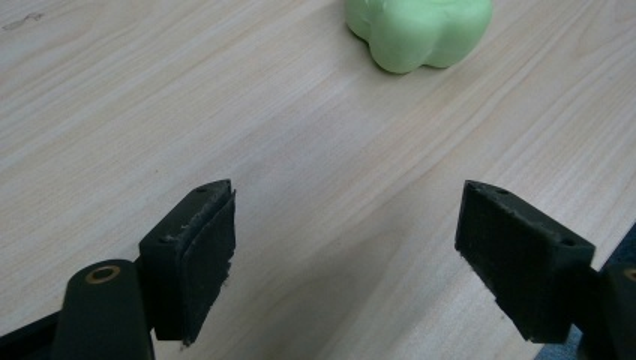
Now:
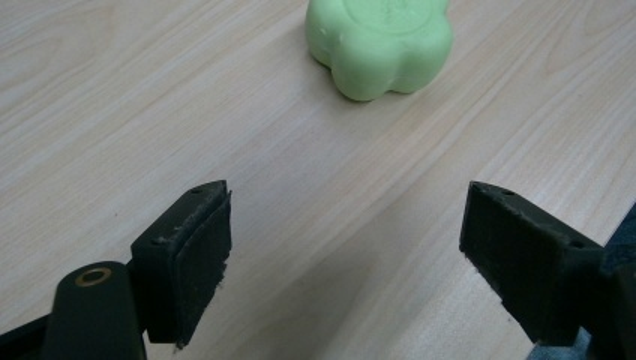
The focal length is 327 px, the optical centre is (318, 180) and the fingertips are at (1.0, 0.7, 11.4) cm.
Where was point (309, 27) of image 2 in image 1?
out of view
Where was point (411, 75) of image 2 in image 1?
[449, 47]
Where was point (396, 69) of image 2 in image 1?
[436, 40]
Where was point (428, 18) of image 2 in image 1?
out of view
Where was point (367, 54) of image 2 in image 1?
[410, 21]
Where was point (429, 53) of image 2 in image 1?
[469, 24]
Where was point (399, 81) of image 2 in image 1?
[436, 54]
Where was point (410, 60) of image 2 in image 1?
[450, 31]
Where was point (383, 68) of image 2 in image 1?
[423, 37]
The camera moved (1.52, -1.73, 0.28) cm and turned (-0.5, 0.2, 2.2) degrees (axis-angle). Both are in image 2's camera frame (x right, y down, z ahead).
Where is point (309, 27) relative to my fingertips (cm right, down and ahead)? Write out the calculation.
In image 1: out of view, so can't triangulate
Depth ≈ 14.3 cm
Right of the camera = (x - centre x) × depth / focal length = (309 - 318) × 14.3 / 327 = -0.4 cm
Down from the camera = (y - centre y) × depth / focal length = (27 - 180) × 14.3 / 327 = -6.7 cm
Offset = (right, down, depth) - fingertips = (-0.4, -6.7, 14.3) - (1.0, 0.7, 11.4) = (-1.4, -7.4, 2.9) cm
Would closing now pinch that exact spot? no
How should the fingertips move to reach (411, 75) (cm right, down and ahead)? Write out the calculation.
In image 1: (449, 47)
Lens distortion: small
Without the rotation = (449, 47) rotated by (0.5, -0.2, -2.2) degrees = (443, 39)
Shift in y = 39 - 75 = -36 px
Pixels from centre = 39 - 180 = -141 px
Depth = (focal length × move down - pixels from centre × move ahead) / shift = (327 × (-1.73) - (-141) × 0.28) / (-36) = (-565.71 - (-39.48)) / (-36) = -526.23 / (-36) = 14.6 cm
Right of the camera = (x - centre x) × depth / focal length = (411 - 318) × 14.6 / 327 = 4.2 cm
Down from the camera = (y - centre y) × depth / focal length = (75 - 180) × 14.6 / 327 = -4.7 cm
Offset = (right, down, depth) - fingertips = (4.2, -4.7, 14.6) - (1.0, 0.7, 11.4) = (3.2, -5.4, 3.2) cm
Would closing now pinch that exact spot? no
